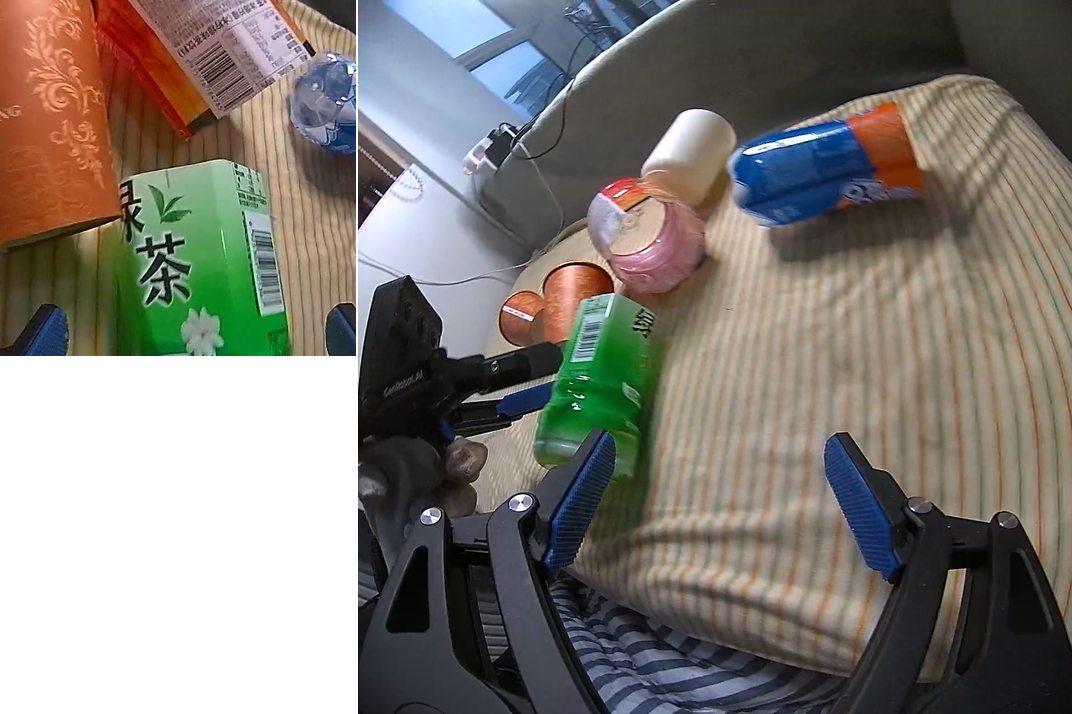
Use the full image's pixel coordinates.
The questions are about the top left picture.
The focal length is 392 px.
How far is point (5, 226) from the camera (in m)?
0.097
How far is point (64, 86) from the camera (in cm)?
10.6
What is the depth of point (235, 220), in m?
0.121
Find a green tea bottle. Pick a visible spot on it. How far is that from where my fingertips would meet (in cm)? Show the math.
Where the fingertips would meet: pixel (198, 306), depth ~ 13.1 cm
Green tea bottle: pixel (206, 321), depth ~ 11.3 cm
Forward = object depth - fingertip depth = 11.3 - 13.1 = -1.8 cm
Right of the fingertips ~ 0.2 cm
Down from the fingertips ~ 0.0 cm
Total distance = sqrt(forward**2 + right**2 + down**2) = sqrt((-1.8)**2 + 0.2**2 + 0.0**2) = 1.8 cm
